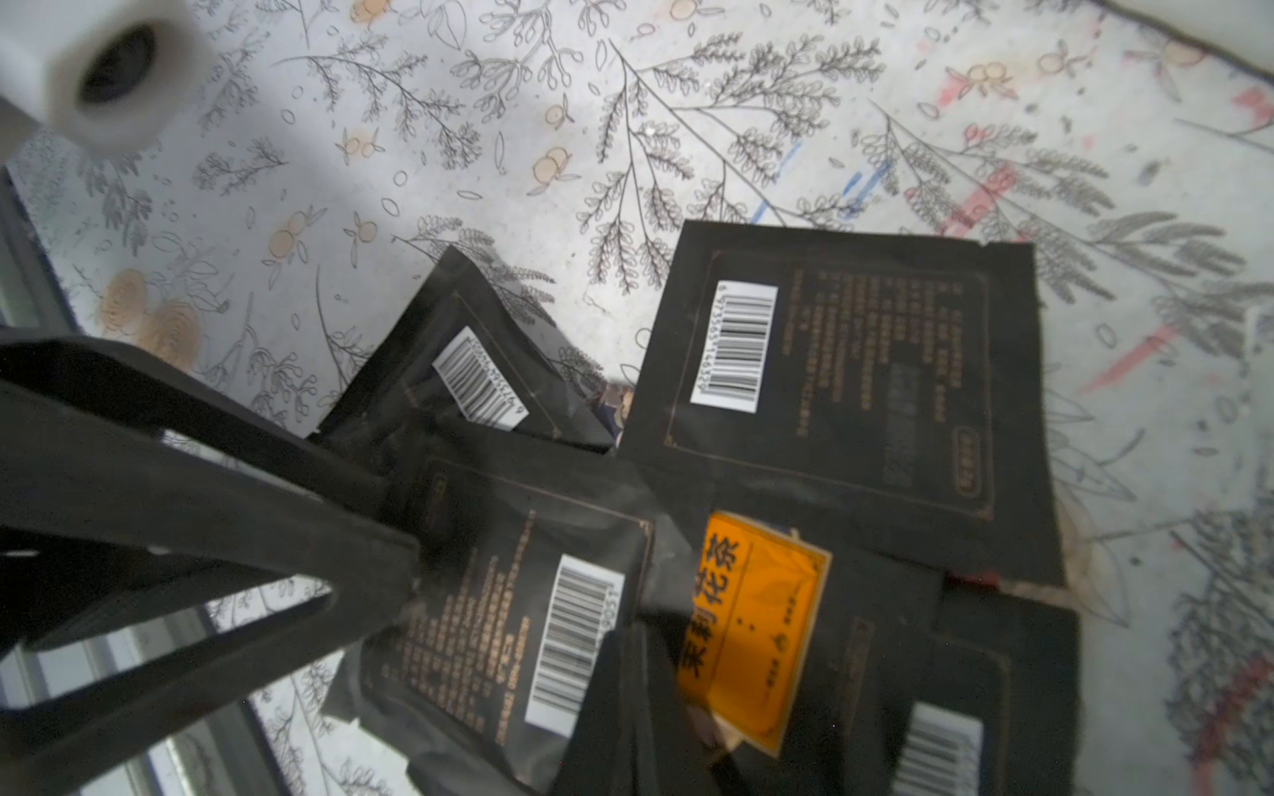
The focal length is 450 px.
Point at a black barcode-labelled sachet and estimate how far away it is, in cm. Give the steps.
Location: (732, 366)
Opposite edges: (723, 408), (746, 282)
Apparent span = sqrt((746 - 723)^2 + (408 - 282)^2) = 128 px
Physical span ≈ 3.5 cm
Depth = focal length * physical span / apparent span = 450 * 3.5 / 128 = 12.3 cm
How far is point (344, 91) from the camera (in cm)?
18.9
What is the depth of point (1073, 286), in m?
0.11
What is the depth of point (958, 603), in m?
0.09
